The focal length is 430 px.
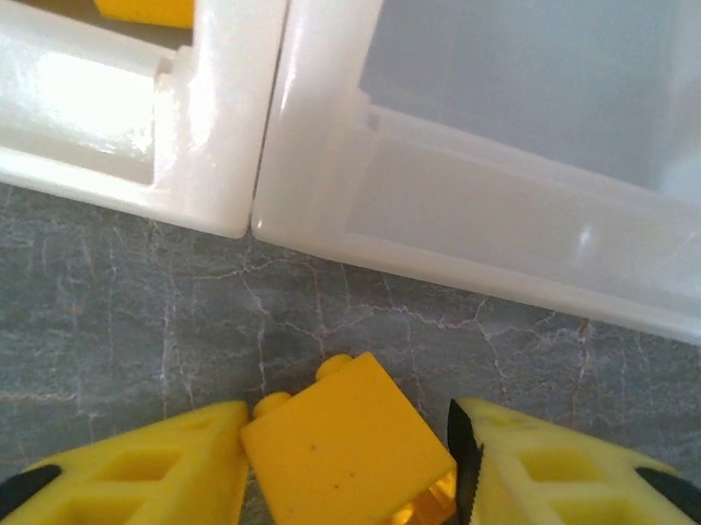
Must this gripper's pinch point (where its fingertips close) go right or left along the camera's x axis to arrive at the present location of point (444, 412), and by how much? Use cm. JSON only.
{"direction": "right", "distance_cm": 2.3}

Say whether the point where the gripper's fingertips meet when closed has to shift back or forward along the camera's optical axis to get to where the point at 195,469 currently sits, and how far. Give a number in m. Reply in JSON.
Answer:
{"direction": "back", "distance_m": 0.029}

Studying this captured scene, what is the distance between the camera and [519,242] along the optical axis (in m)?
0.075

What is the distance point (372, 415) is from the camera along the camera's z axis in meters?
0.083

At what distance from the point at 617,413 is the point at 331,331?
0.082 m

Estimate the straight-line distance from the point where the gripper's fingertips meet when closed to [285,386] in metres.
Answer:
0.018

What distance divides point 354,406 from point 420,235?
0.120 ft

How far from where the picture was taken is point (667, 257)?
7.7 centimetres

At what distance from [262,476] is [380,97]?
0.299ft

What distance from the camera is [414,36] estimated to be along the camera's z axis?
0.377 feet

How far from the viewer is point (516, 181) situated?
0.068 meters

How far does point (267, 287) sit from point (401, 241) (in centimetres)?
4.1

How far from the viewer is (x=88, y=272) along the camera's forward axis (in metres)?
0.095

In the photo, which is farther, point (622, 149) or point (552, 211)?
point (622, 149)

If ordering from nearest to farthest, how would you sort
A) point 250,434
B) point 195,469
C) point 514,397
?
point 195,469 < point 250,434 < point 514,397

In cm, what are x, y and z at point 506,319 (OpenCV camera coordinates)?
(4.3, 1.5, 11.3)

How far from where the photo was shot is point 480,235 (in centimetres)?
7.4

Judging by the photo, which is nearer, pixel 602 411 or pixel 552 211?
pixel 552 211

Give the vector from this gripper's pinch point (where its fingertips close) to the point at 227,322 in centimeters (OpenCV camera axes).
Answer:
(-2.9, -2.1, 0.6)

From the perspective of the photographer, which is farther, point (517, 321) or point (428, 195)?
point (517, 321)

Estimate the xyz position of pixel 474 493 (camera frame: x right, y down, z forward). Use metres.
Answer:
(0.024, 0.042, 0.078)

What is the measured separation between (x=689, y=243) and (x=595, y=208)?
20 millimetres

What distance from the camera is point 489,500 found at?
0.069 m

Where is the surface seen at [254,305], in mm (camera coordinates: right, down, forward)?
(-21, 10, 102)

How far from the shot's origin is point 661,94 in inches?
5.08

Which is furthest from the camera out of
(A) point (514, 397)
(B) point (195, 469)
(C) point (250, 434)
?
(A) point (514, 397)

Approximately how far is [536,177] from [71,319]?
0.097 meters
